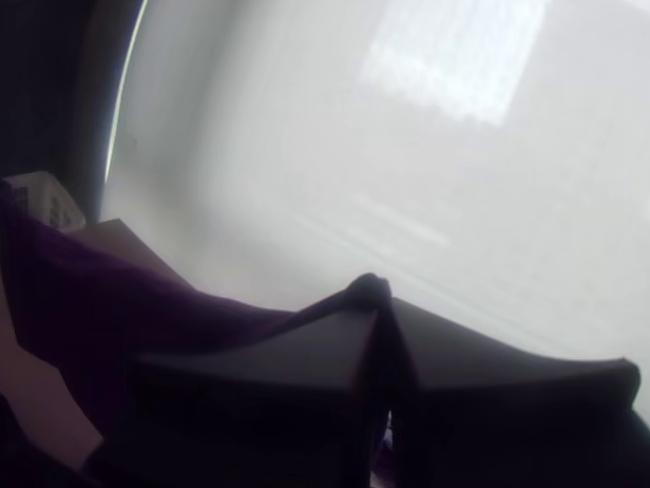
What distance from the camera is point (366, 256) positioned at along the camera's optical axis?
74.4 centimetres

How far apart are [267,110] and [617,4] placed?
2.530 feet

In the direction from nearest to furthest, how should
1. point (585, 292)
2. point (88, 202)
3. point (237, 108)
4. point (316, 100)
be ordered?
1. point (585, 292)
2. point (316, 100)
3. point (237, 108)
4. point (88, 202)

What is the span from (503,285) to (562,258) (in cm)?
12.5

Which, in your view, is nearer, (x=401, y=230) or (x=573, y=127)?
(x=573, y=127)

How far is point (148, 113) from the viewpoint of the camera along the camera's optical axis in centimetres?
100.0

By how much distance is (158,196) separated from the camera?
3.403ft

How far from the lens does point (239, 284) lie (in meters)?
0.939

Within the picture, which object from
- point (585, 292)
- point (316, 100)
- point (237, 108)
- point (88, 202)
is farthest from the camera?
point (88, 202)

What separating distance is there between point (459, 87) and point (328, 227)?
38.9cm

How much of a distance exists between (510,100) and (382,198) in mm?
306

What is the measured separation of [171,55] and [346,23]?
583 mm

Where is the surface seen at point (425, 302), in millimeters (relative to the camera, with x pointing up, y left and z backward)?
(-120, -200, -706)

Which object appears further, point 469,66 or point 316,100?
point 316,100

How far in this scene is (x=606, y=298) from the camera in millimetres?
527

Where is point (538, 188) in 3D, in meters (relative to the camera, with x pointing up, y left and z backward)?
(0.093, -0.371, -0.551)

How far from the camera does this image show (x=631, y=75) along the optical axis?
41.0 centimetres

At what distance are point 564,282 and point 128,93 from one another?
1.369 metres

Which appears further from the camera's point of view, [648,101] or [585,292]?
[585,292]

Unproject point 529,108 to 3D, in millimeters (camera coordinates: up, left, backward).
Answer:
(234, -348, -523)

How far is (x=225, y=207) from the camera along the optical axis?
0.902 metres

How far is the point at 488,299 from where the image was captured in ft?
2.108

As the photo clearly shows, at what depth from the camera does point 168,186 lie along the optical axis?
100.4cm
